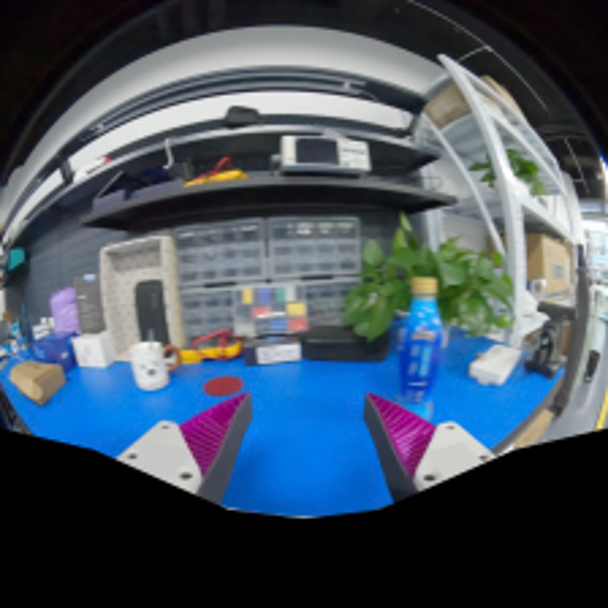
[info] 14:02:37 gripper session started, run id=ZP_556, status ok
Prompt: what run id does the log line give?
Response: ZP_556

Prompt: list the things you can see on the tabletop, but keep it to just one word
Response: mug

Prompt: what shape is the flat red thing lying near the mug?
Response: it's round, like a disc.

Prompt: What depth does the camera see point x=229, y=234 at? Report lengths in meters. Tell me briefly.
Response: 0.646 metres, roughly.

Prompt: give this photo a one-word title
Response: workbench

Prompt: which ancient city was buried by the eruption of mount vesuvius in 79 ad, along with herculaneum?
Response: pompeii

